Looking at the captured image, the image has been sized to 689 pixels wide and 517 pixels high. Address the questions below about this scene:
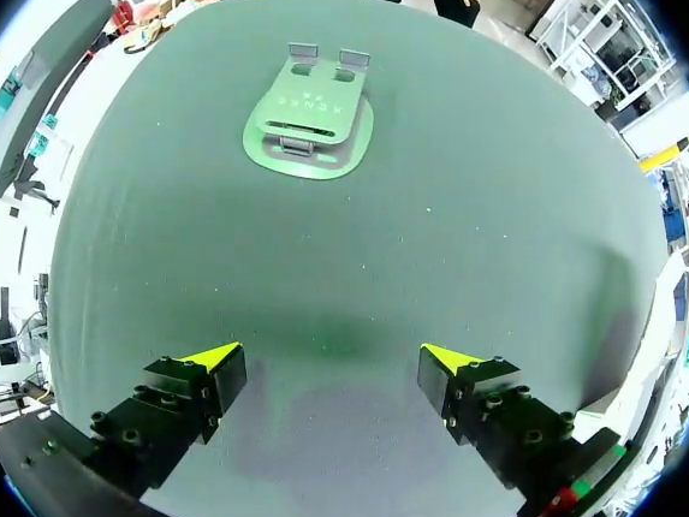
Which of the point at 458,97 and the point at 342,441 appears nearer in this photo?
the point at 342,441

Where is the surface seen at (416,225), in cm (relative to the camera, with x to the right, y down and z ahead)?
(4.3, -2.0, 14.7)

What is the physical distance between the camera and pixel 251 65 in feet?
0.507

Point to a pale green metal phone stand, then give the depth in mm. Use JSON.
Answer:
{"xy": [306, 118], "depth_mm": 131}

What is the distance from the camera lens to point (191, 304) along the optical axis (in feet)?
0.420

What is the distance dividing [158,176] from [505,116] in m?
0.292

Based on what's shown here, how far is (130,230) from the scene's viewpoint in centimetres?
12.8

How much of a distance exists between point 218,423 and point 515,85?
14.48 inches

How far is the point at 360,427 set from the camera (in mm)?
127

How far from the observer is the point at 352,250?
0.141 m

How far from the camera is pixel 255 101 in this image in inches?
5.89

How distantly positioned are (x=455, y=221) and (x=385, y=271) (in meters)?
0.057

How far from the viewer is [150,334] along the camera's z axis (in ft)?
0.399

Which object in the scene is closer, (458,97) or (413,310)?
(413,310)

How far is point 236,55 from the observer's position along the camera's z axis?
15.5 centimetres

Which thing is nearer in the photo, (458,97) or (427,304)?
(427,304)

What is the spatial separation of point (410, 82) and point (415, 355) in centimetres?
20.1

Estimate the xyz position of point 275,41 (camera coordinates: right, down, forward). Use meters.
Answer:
(-0.059, -0.197, 0.161)
